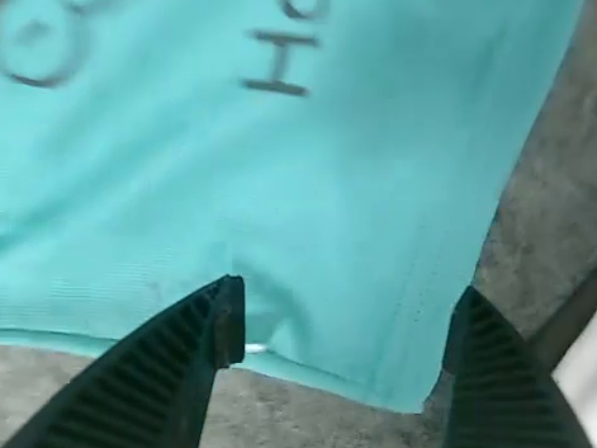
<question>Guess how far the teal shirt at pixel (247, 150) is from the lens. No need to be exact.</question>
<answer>17 cm</answer>
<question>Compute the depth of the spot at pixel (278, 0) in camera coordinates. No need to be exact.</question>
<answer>15 cm</answer>
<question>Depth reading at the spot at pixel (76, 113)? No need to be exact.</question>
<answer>16 cm</answer>
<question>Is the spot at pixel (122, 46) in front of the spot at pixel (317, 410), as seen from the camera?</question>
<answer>Yes</answer>
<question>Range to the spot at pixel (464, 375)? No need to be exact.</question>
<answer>10 cm</answer>
